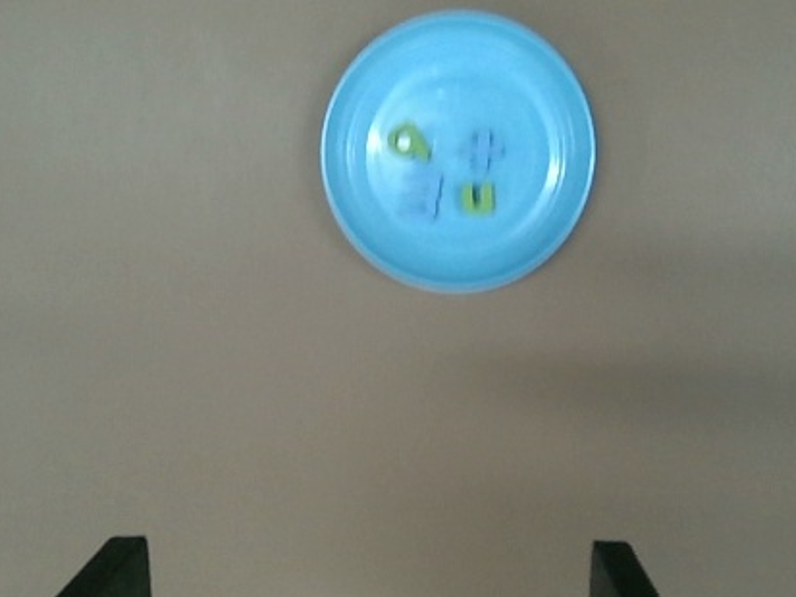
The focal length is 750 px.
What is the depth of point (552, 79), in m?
0.539
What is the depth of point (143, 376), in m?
0.597
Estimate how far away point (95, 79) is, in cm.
56.1
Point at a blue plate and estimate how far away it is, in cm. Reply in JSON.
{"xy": [459, 151], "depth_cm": 56.1}
